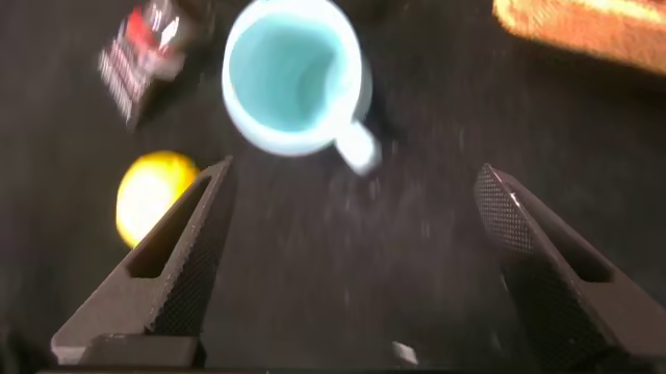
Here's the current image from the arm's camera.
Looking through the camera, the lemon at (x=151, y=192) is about 26.7 cm away.
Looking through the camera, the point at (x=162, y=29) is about 24.8 cm away.
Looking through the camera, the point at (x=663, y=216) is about 23.3 cm away.
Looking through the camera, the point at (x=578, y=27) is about 20.1 cm away.
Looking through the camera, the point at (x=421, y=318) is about 28.7 cm away.
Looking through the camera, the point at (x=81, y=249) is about 35.7 cm away.
